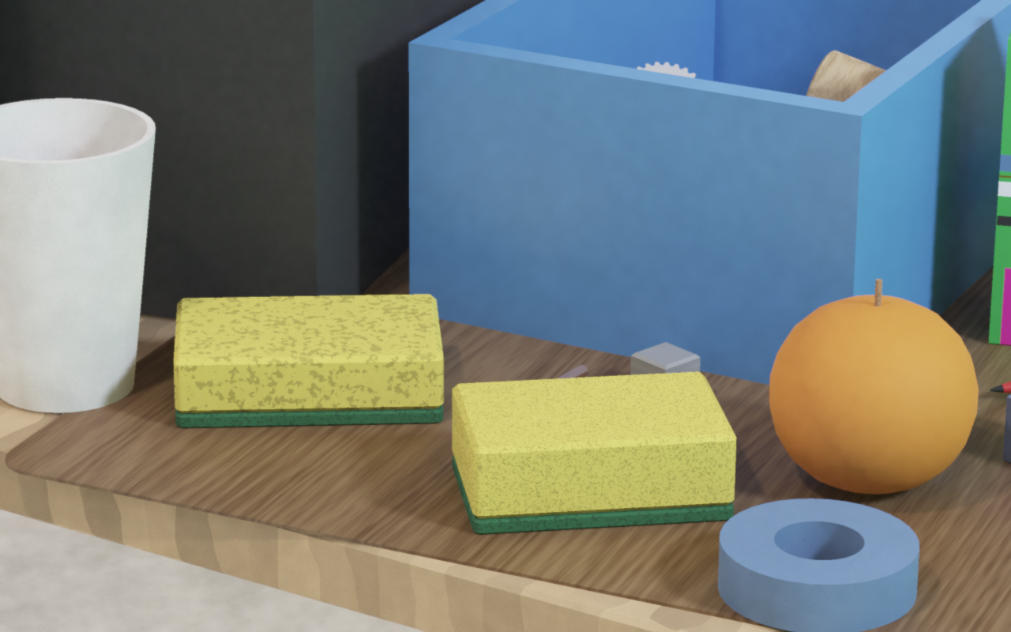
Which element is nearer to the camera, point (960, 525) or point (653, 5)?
point (960, 525)

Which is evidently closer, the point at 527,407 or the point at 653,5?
the point at 527,407

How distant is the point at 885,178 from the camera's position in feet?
4.56

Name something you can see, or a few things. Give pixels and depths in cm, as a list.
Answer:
- cup [71, 250]: 134.7 cm

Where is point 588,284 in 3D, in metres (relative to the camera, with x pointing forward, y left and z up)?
(1.435, -0.034, 0.013)

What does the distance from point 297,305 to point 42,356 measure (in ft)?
0.35

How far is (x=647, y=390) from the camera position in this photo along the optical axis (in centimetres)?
131.6

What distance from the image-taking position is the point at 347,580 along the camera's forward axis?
1280 mm

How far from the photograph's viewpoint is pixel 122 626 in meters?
2.84

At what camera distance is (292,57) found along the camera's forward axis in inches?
55.58

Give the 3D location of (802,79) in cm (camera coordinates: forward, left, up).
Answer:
(168.2, -14.3, 11.4)

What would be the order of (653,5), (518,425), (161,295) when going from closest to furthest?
(518,425)
(161,295)
(653,5)

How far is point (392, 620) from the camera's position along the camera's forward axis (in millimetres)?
1276

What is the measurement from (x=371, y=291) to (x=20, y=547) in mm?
1530

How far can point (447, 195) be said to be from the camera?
145.2 centimetres

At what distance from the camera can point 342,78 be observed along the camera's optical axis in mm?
1444

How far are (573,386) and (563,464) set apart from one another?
5.5cm

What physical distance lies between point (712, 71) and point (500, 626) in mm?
519
